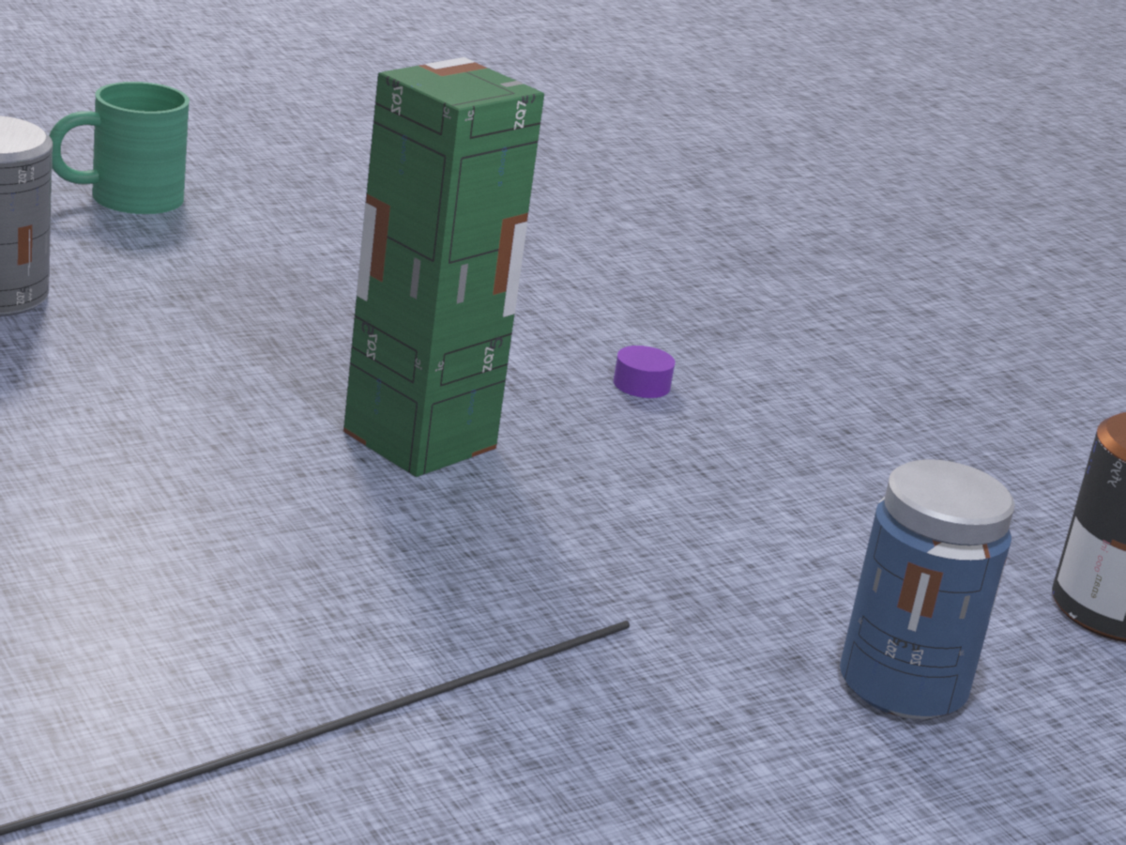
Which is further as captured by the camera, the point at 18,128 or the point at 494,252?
the point at 18,128

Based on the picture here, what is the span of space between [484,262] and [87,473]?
25.0 cm

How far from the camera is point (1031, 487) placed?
128.2 cm

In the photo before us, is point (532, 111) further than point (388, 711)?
Yes

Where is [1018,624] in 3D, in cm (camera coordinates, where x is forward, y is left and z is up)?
(113.2, -25.1, -11.1)

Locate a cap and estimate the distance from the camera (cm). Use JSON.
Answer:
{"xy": [644, 372], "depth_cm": 131.2}

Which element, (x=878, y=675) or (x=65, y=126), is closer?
(x=878, y=675)

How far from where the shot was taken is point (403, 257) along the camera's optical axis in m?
1.146

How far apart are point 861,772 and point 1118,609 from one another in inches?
8.43

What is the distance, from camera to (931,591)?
0.997m

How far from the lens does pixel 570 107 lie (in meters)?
1.816

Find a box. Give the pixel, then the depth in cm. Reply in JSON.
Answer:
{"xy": [440, 261], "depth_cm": 112.5}

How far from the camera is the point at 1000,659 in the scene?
109.8cm

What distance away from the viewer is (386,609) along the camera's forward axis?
3.479 feet

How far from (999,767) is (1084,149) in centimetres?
102.8

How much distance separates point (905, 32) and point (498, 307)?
1.139 m

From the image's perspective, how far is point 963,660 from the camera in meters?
1.020

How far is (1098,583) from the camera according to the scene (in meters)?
1.120

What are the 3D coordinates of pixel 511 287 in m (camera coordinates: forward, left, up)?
(1.179, 0.029, 0.077)
